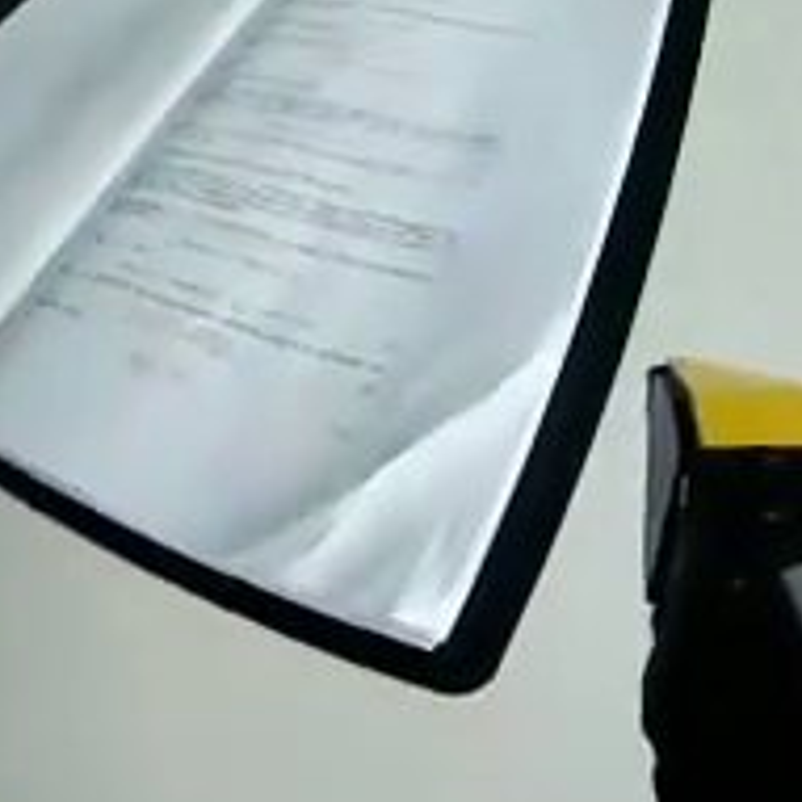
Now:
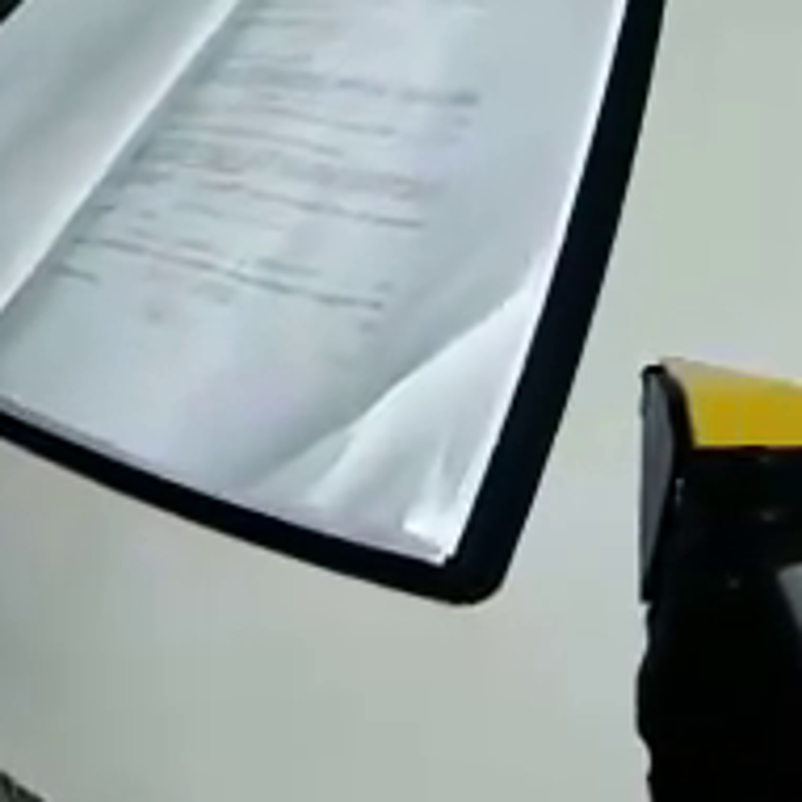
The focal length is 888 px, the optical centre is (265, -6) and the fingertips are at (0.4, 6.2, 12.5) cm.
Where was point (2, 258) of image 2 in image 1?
out of view
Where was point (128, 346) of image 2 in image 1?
[112, 394]
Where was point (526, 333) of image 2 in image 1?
[538, 407]
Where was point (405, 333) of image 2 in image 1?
[407, 401]
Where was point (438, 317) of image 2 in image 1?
[444, 386]
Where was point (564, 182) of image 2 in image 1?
[587, 239]
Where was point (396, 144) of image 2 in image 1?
[409, 186]
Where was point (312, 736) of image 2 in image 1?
out of view
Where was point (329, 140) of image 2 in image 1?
[337, 177]
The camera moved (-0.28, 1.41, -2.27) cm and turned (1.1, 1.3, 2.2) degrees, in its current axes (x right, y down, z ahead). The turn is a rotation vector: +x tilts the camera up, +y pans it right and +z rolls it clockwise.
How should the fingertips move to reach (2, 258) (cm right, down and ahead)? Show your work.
Same point in image 1: out of view, so can't triangulate
Depth by eye ≈ 33.2 cm
Right of the camera ≈ -10.5 cm
Down from the camera ≈ 10.5 cm
From the fingertips = (right, down, depth) − fingertips = (-10.5, 10.5, 33.2) − (0.4, 6.2, 12.5) = (-10.9, 4.3, 20.7) cm
Would closing now pinch that exact spot? no
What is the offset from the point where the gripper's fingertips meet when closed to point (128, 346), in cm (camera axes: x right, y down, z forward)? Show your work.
Same point in image 1: (112, 394)
Lens distortion: too large to triangulate
Depth by eye ≈ 26.9 cm
Right of the camera ≈ -4.4 cm
Down from the camera ≈ 11.4 cm
From the fingertips = (right, down, depth) − fingertips = (-4.4, 11.4, 26.9) − (0.4, 6.2, 12.5) = (-4.8, 5.2, 14.4) cm
Would closing now pinch that exact spot? no
